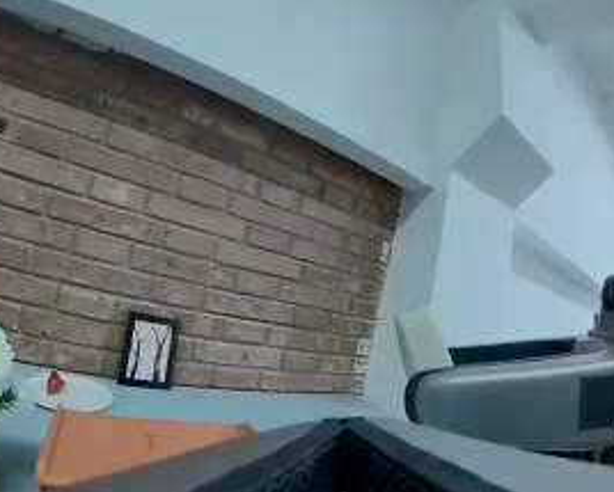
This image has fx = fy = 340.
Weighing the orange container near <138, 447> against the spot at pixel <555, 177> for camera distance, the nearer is the orange container near <138, 447>.
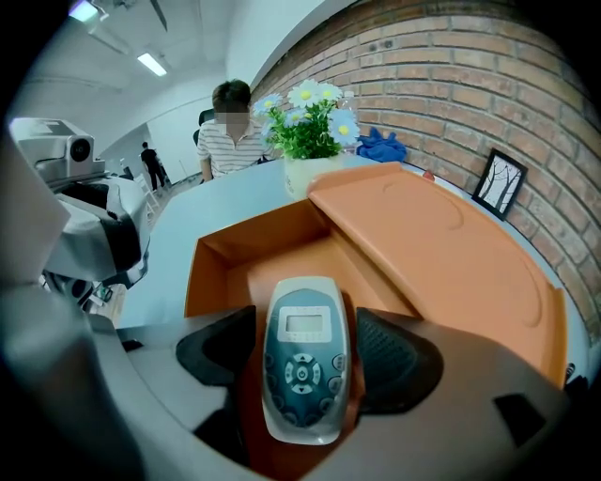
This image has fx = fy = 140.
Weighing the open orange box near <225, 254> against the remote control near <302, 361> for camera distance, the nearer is the remote control.
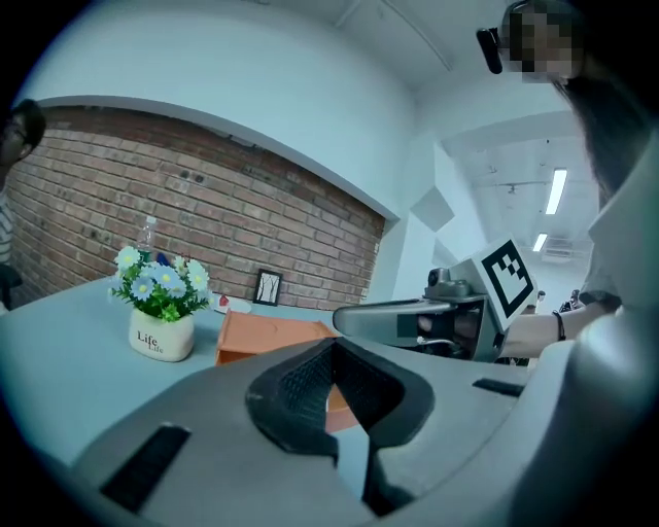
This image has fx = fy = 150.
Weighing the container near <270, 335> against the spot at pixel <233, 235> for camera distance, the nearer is the container near <270, 335>.
